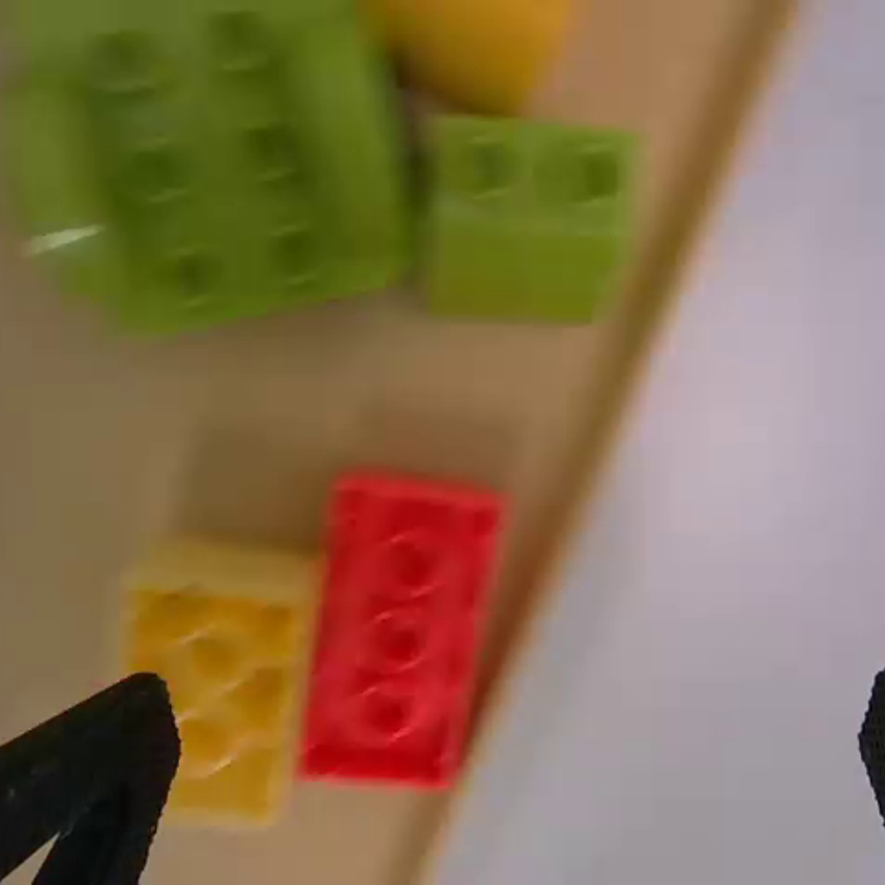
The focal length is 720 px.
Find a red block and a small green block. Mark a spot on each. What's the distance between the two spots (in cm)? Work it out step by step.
Red block: at (404, 625), depth ≈ 14.9 cm
Small green block: at (531, 224), depth ≈ 12.0 cm
Difference across the image ≈ 7.8 cm
Depth difference = 14.9 − 12.0 = 2.9 cm
Distance = √(difference across the image² + depth difference²) = √(7.8² + 2.9²) = 8.3 cm
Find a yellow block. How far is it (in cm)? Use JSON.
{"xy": [218, 692], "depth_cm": 13.4}
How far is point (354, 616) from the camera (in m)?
0.146
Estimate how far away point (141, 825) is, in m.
0.086
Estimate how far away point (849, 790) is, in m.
0.186
